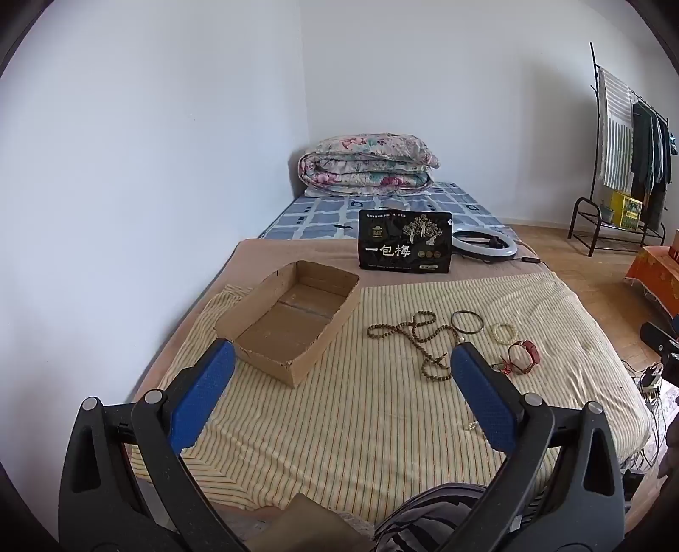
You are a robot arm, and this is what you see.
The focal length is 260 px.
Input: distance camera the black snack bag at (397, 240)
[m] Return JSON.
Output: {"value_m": 0.624}
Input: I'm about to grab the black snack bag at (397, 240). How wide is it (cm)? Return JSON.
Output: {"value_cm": 14.8}
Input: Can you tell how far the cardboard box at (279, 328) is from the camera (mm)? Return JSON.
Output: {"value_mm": 466}
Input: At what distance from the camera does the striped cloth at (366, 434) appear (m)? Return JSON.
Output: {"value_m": 0.296}
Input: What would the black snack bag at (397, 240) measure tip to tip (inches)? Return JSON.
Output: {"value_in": 9.0}
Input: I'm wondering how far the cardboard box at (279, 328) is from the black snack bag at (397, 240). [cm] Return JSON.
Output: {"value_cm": 34.6}
